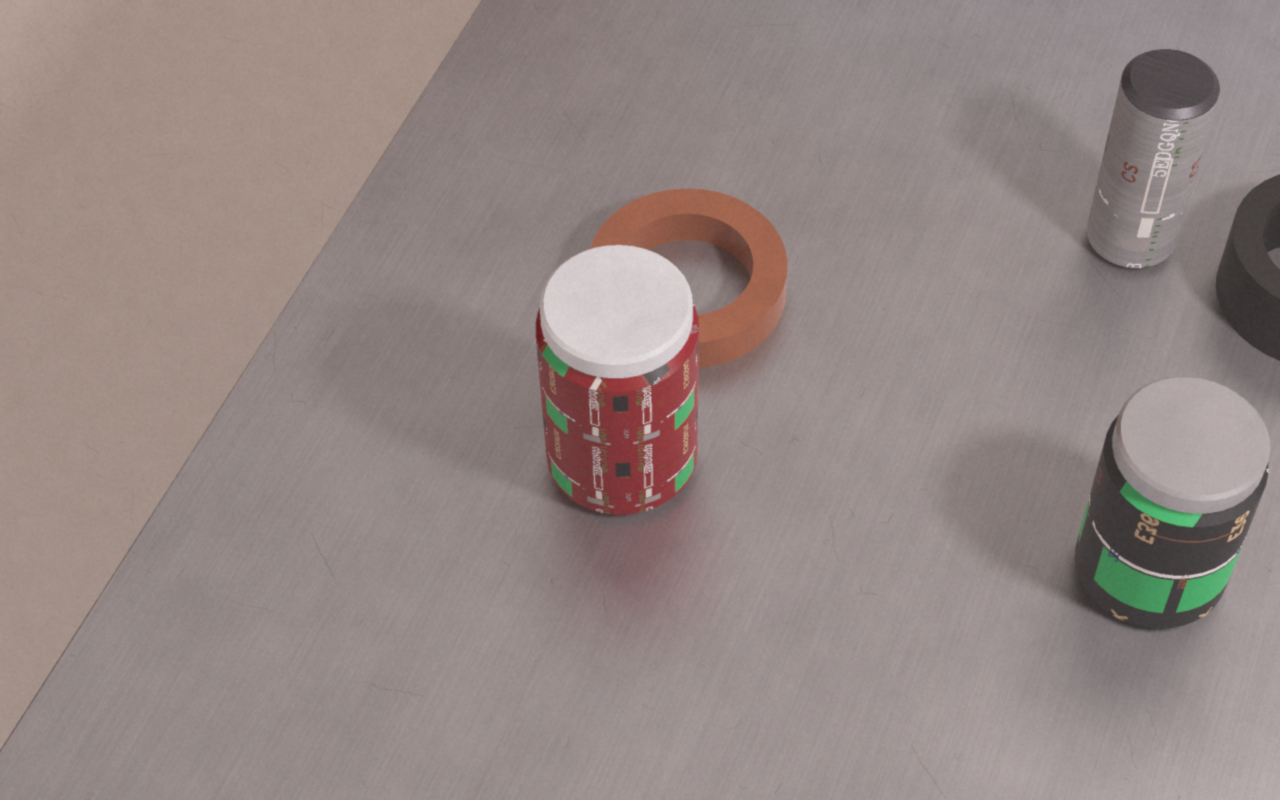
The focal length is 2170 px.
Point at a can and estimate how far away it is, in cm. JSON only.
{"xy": [1151, 157], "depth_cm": 119.2}
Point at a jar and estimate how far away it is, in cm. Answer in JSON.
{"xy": [1172, 501], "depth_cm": 103.8}
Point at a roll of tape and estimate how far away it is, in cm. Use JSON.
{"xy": [727, 233], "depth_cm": 127.3}
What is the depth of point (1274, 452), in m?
1.194
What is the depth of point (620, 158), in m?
1.330
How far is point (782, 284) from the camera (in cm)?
123.9
